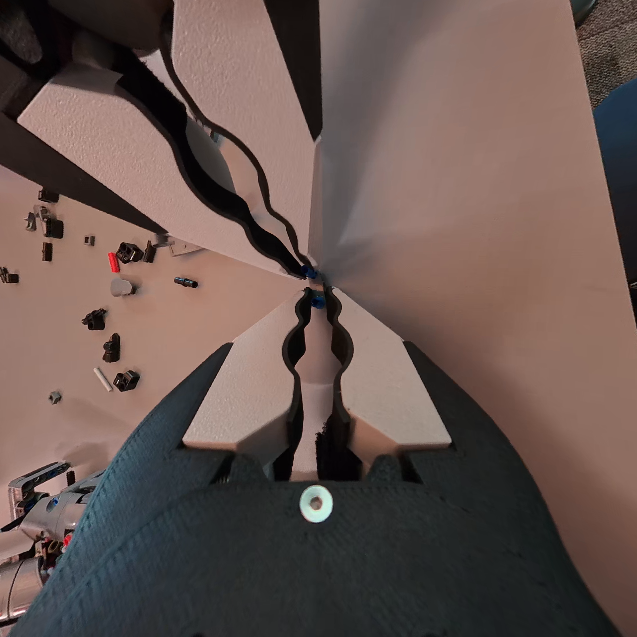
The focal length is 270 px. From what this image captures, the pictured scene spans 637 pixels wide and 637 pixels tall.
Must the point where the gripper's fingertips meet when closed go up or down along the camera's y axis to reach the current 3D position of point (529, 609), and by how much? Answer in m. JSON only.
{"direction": "down", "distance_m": 0.057}

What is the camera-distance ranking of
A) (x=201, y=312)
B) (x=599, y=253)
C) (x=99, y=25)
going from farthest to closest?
(x=201, y=312)
(x=599, y=253)
(x=99, y=25)

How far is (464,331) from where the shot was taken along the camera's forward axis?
5.25 inches

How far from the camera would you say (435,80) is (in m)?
0.134

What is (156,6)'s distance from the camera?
0.196ft

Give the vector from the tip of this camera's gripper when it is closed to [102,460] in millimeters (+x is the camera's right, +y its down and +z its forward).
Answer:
(-177, 132, 68)

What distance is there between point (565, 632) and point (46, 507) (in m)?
0.265

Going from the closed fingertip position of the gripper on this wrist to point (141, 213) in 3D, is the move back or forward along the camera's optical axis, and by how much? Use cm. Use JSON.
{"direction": "back", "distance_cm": 6.5}

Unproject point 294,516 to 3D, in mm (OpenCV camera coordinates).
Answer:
(-4, 35, 47)

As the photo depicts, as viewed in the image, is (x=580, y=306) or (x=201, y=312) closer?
(x=580, y=306)

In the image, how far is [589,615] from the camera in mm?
40

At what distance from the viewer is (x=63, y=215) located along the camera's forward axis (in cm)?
22.7

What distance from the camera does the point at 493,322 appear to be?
0.424ft

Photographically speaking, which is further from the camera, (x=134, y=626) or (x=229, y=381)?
(x=229, y=381)

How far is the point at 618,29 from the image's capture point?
2.394 ft

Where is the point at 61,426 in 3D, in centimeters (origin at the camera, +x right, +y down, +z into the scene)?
(-22.6, 9.5, 23.5)

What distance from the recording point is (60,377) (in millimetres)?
234

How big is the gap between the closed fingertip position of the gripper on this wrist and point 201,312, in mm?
88

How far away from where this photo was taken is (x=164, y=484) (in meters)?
0.056

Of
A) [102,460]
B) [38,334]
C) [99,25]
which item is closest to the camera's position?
[99,25]

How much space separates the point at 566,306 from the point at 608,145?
30.9cm

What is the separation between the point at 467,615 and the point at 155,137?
0.381 ft

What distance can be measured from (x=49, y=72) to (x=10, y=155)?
23 mm

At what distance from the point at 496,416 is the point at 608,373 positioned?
0.158 ft

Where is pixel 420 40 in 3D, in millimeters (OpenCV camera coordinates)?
(52, -141, 136)

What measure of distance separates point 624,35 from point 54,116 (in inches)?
52.17
